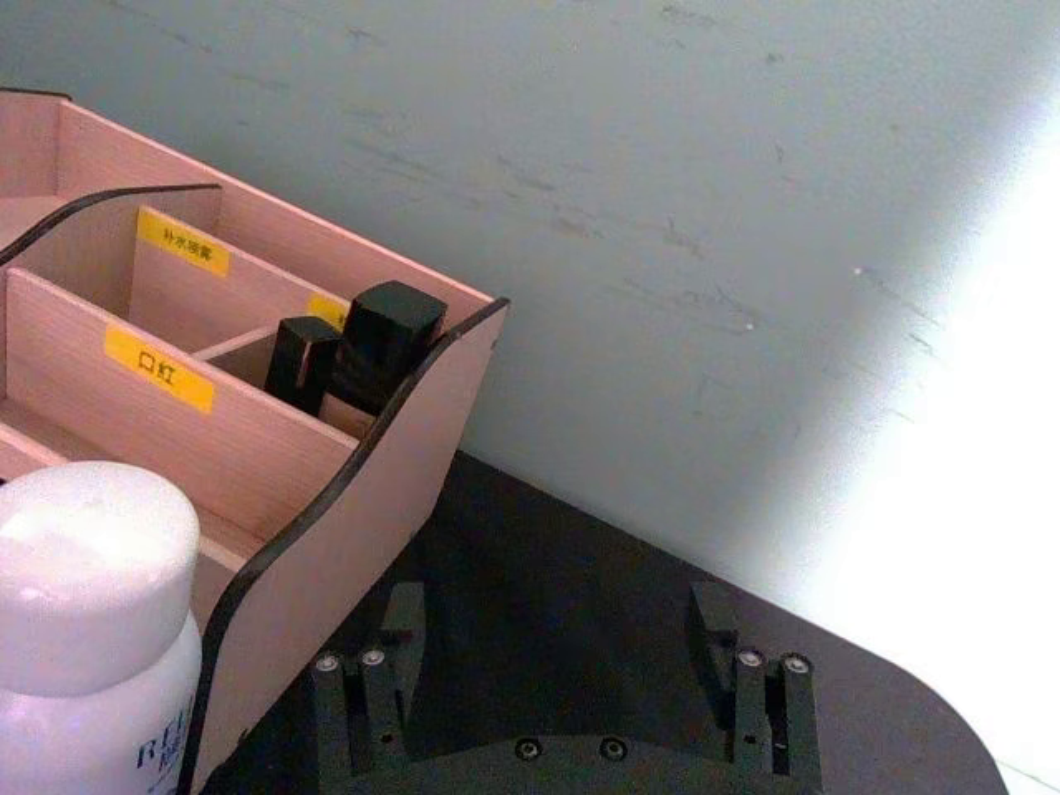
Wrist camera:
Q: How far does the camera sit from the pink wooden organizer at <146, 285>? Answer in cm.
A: Around 30.7 centimetres.
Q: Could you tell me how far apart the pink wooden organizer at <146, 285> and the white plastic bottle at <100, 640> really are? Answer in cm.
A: Around 24.7 centimetres.
